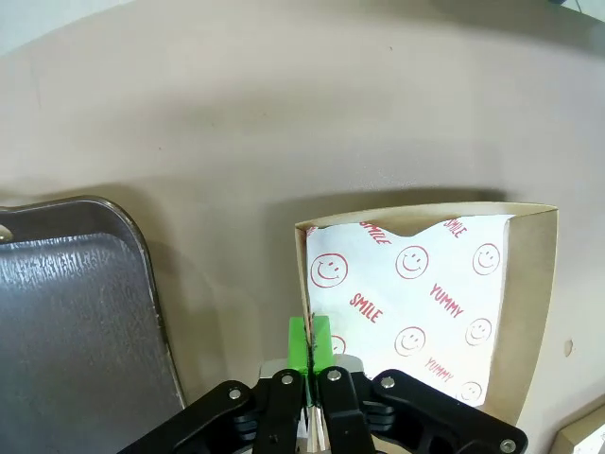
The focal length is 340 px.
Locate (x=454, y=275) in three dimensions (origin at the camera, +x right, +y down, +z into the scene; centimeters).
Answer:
(7.6, 2.2, 15.7)

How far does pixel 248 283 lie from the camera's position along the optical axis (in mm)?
162

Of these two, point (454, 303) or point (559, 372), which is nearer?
point (454, 303)

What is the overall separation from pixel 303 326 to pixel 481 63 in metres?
0.157

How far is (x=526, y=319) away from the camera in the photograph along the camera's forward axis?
152 millimetres

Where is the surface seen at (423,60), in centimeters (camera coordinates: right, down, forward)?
(5.9, -8.4, 14.6)

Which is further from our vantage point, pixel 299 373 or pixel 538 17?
pixel 538 17

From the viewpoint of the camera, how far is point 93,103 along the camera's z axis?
143mm

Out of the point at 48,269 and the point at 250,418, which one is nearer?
the point at 250,418

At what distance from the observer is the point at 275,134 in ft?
0.493

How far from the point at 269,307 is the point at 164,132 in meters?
0.098

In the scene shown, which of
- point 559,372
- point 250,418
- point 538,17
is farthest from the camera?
point 559,372

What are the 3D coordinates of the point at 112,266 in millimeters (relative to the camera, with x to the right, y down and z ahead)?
(-96, 17, 154)

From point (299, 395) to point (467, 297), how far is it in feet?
0.365

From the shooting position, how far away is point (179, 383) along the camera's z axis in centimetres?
16.7

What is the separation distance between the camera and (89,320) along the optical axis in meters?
0.158

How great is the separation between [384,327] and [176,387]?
116mm

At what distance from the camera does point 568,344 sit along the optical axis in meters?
0.180

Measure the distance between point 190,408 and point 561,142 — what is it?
0.223 meters

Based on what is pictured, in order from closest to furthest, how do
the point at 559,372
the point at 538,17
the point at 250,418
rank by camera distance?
the point at 250,418, the point at 538,17, the point at 559,372

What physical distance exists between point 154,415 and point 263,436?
135 mm

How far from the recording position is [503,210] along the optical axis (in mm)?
144

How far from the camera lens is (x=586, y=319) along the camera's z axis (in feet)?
0.582
